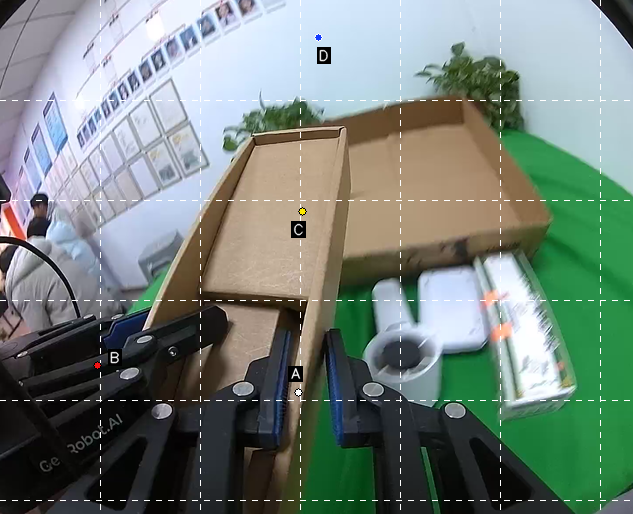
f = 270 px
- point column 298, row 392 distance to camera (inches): 3.4
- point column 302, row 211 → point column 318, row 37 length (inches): 46.7
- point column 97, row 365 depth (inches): 2.6
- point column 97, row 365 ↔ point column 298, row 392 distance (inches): 2.9
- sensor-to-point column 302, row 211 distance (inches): 6.7
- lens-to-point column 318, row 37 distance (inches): 35.4
